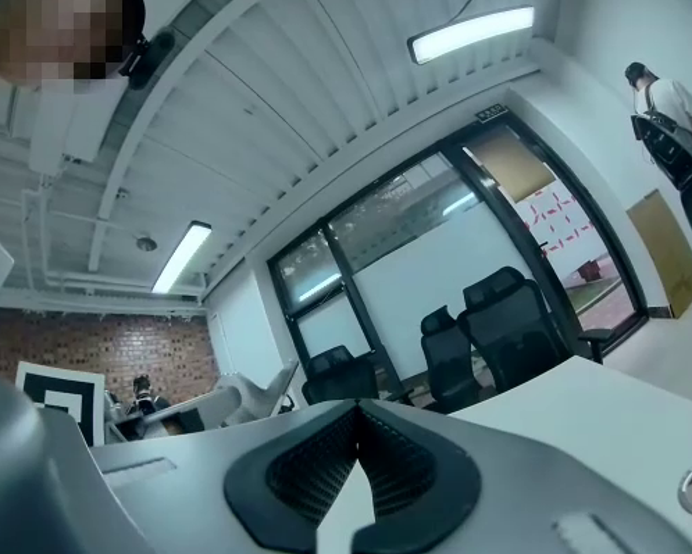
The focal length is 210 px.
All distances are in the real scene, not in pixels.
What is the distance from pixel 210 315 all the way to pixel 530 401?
3475 mm

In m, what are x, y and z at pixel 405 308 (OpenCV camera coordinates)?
(0.550, 0.294, 1.889)

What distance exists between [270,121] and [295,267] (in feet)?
5.19

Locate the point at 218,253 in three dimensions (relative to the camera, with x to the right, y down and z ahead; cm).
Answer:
(-167.8, -33.5, 257.2)

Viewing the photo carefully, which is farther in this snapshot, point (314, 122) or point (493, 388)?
point (314, 122)

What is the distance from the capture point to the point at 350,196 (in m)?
2.34

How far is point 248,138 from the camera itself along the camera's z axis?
5.004 feet

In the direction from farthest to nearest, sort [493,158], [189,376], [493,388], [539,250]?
[189,376] → [493,158] → [539,250] → [493,388]

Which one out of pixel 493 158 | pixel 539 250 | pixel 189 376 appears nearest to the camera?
pixel 539 250

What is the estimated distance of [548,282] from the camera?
52.16 inches

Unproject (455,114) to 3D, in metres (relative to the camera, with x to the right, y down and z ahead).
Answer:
(1.061, -1.664, 1.700)

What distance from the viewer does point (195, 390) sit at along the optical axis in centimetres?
215.0

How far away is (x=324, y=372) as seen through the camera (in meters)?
1.28

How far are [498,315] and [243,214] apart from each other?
251.3cm

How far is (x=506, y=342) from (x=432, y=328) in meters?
0.63

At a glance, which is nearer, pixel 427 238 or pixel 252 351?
pixel 427 238

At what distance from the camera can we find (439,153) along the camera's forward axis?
1985mm

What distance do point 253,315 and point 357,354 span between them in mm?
1301

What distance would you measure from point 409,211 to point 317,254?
3.674 feet

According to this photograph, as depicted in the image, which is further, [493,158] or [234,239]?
[234,239]

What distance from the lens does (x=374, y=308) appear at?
2.02 m

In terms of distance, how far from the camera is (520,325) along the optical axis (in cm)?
87.0

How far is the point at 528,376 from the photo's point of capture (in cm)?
77.4
